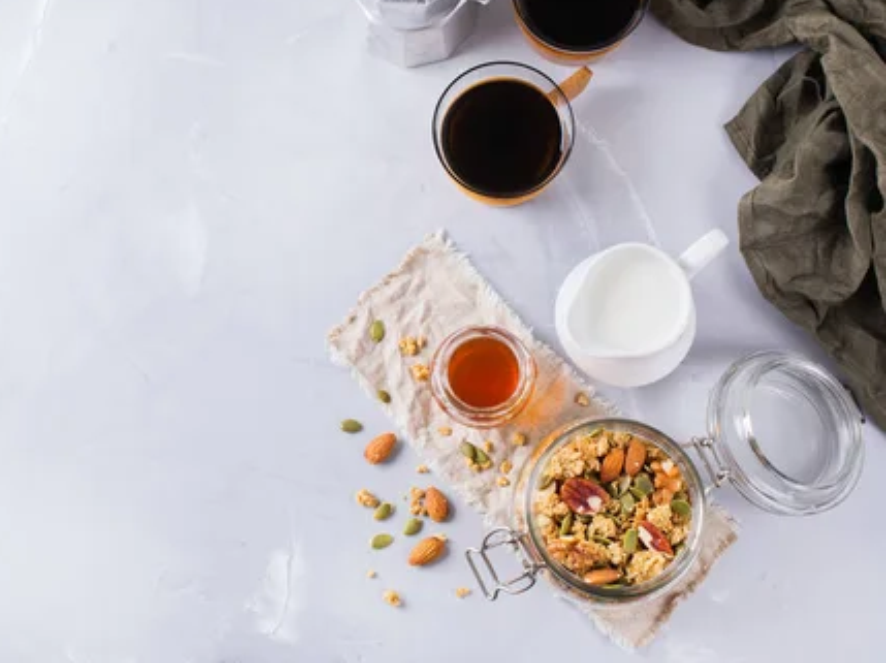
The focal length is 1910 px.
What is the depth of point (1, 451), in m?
1.174
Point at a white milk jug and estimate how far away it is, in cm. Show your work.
Position in the image: (633, 310)
Opposite edges: (575, 362), (721, 232)
Size in the image = √((721 − 575)² + (362 − 232)²) = 195 px
True size ≈ 11.2 cm
Depth = focal length × true size ÷ size in the image = 1910 × 11.2 ÷ 195 = 109.7 cm
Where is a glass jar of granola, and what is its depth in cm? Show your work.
Position in the image: (659, 486)
Opposite edges: (473, 573), (853, 403)
Size in the image = √((853 − 473)² + (573 − 403)²) = 416 px
True size ≈ 23.7 cm
Depth = focal length × true size ÷ size in the image = 1910 × 23.7 ÷ 416 = 108.8 cm
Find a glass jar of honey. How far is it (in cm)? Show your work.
Position in the image: (482, 376)
Opposite edges: (430, 368), (533, 383)
Size in the image = √((533 − 430)² + (383 − 368)²) = 104 px
True size ≈ 6.1 cm
Depth = focal length × true size ÷ size in the image = 1910 × 6.1 ÷ 104 = 112.0 cm
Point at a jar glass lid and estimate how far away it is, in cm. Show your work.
Position in the image: (785, 434)
Opposite edges: (734, 364), (837, 502)
Size in the image = √((837 − 734)² + (502 − 364)²) = 172 px
True size ≈ 10.0 cm
Depth = focal length × true size ÷ size in the image = 1910 × 10.0 ÷ 172 = 111.0 cm
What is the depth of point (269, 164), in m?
1.166
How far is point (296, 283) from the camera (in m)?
1.160
